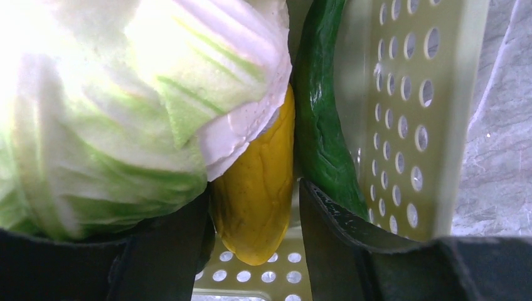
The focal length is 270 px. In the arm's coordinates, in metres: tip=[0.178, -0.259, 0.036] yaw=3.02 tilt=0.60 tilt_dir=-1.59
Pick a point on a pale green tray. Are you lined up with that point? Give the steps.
Pale green tray: at (403, 115)
Where the gripper would land if lowered straight down: (254, 183)
Offset right in the picture ≈ 0.063 m
Offset up in the picture ≈ 0.043 m
Picture right, in the arm's axes = (cos(yaw), sin(yaw)) = (cos(3.02), sin(3.02)) = (-0.993, 0.121)
Picture up, in the arm's axes = (-sin(yaw), cos(yaw)) = (-0.121, -0.993)
Move = offset right * picture right + offset up * picture up = 0.063 * (-0.993, 0.121) + 0.043 * (-0.121, -0.993) = (-0.068, -0.035) m
New position = tip + move = (0.178, -0.259) + (-0.068, -0.035) = (0.110, -0.294) m
Length of the move = sqrt((-0.068)^2 + (-0.035)^2) = 0.076 m
Lined up (within 0.02 m)? 0.076 >= 0.02, so no
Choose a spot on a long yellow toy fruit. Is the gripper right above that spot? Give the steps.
Long yellow toy fruit: at (251, 189)
Where the gripper would land if lowered straight down: (254, 183)
Offset right in the picture ≈ 0.004 m
Offset up in the picture ≈ 0.012 m (measured parallel to the ground, though from here the point appears below the landing spot)
Picture right, in the arm's axes = (cos(yaw), sin(yaw)) = (cos(3.02), sin(3.02)) = (-0.993, 0.121)
Picture up, in the arm's axes = (-sin(yaw), cos(yaw)) = (-0.121, -0.993)
Move = offset right * picture right + offset up * picture up = 0.004 * (-0.993, 0.121) + 0.012 * (-0.121, -0.993) = (-0.005, -0.011) m
New position = tip + move = (0.178, -0.259) + (-0.005, -0.011) = (0.173, -0.270) m
Length of the move = sqrt((-0.005)^2 + (-0.011)^2) = 0.012 m
Lined up (within 0.02 m)? 0.012 < 0.02, so yes
